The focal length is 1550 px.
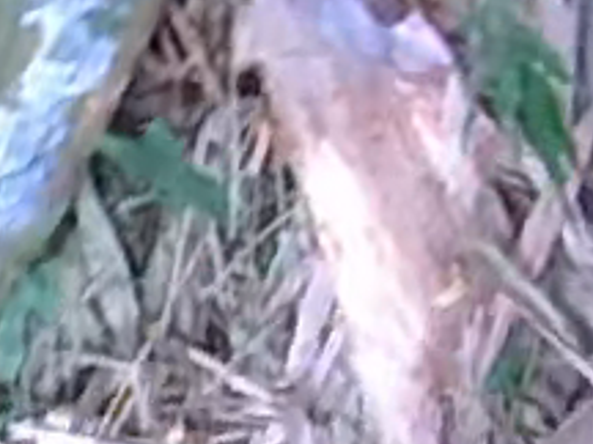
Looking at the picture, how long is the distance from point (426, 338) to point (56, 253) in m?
0.274

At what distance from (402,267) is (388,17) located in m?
0.174

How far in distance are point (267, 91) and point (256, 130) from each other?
4.1 centimetres

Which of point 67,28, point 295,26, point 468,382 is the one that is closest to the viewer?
point 67,28

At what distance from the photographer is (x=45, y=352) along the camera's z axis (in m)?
1.169

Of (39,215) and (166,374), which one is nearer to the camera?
(39,215)

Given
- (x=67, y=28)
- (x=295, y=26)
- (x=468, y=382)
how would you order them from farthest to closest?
(x=468, y=382) > (x=295, y=26) > (x=67, y=28)

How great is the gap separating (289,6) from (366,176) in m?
0.132

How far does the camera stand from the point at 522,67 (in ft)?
2.703

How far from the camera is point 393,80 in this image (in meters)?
1.010

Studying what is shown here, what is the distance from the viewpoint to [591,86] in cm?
101.9

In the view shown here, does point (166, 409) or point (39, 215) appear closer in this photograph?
point (39, 215)

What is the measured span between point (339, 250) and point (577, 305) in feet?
0.550

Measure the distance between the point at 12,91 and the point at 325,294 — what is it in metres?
0.304

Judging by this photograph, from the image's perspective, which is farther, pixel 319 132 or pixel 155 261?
pixel 155 261

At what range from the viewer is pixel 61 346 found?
3.829ft

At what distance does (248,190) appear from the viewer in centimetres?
113.0

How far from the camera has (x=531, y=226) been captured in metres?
1.039

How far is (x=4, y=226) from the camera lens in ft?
3.381

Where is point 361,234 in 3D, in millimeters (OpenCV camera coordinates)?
(44, 8, 1050)

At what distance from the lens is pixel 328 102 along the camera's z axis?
3.314ft

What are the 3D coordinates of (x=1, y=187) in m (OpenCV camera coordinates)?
(-0.188, -0.022, 0.998)

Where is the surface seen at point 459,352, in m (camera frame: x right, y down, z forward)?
(0.115, 0.092, 1.083)
